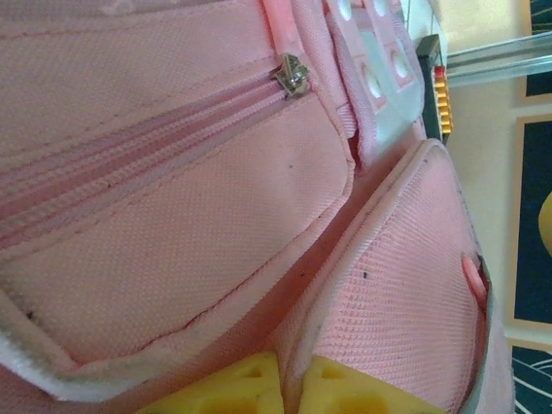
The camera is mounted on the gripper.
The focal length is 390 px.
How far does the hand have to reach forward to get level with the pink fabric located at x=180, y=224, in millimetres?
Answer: 13
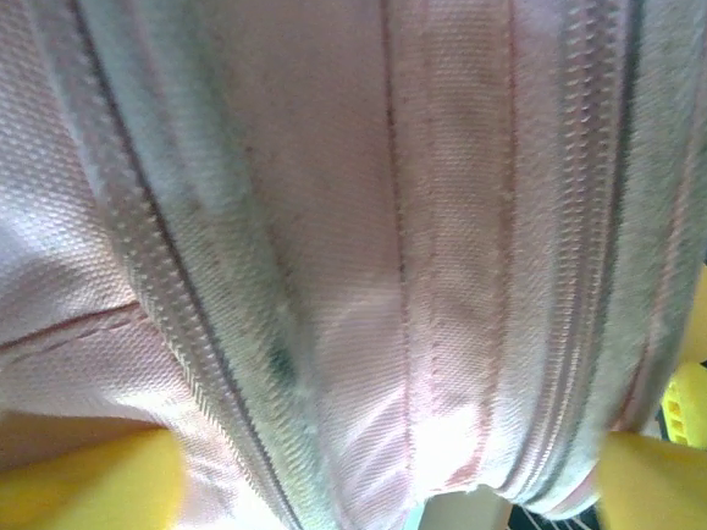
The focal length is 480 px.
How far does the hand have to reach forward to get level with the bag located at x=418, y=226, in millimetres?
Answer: 12
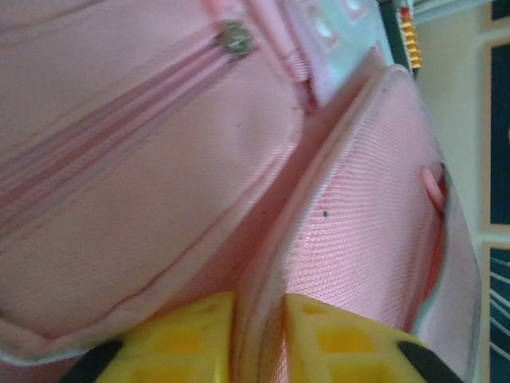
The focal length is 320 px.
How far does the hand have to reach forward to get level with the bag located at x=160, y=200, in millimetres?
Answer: 13
